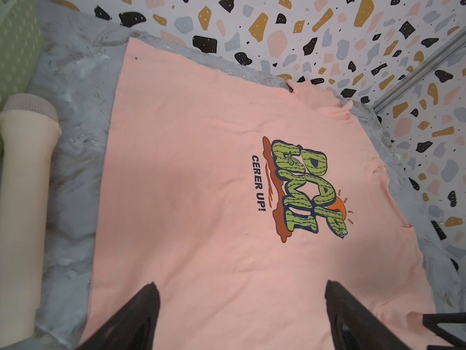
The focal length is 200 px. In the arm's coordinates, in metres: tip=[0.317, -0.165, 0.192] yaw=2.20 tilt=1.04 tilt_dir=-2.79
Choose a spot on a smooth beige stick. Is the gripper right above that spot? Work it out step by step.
Smooth beige stick: pixel (30, 131)
Where the gripper would land: (178, 301)
Gap right in the picture ≈ -0.180 m
Gap up in the picture ≈ 0.147 m
Picture right, in the arm's axes = (cos(yaw), sin(yaw)) = (cos(2.20), sin(2.20)) = (-0.589, 0.808)
Picture up, in the arm's axes = (-sin(yaw), cos(yaw)) = (-0.808, -0.589)
Move = gap right × picture right + gap up × picture up = -0.180 × (-0.589, 0.808) + 0.147 × (-0.808, -0.589) = (-0.013, -0.232) m
New position = tip + move = (0.317, -0.165) + (-0.013, -0.232) = (0.304, -0.397) m
Length of the move = √((-0.013)² + (-0.232)²) = 0.232 m
Lined up (within 0.02 m)? 0.232 ≥ 0.02, so no
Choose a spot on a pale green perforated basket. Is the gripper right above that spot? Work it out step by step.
Pale green perforated basket: pixel (8, 73)
Where the gripper would land: (178, 301)
Gap right in the picture ≈ -0.223 m
Gap up in the picture ≈ 0.212 m
Picture right, in the arm's axes = (cos(yaw), sin(yaw)) = (cos(2.20), sin(2.20)) = (-0.589, 0.808)
Picture up, in the arm's axes = (-sin(yaw), cos(yaw)) = (-0.808, -0.589)
Move = gap right × picture right + gap up × picture up = -0.223 × (-0.589, 0.808) + 0.212 × (-0.808, -0.589) = (-0.040, -0.305) m
New position = tip + move = (0.317, -0.165) + (-0.040, -0.305) = (0.277, -0.470) m
Length of the move = √((-0.040)² + (-0.305)²) = 0.308 m
Lined up (within 0.02 m)? 0.308 ≥ 0.02, so no
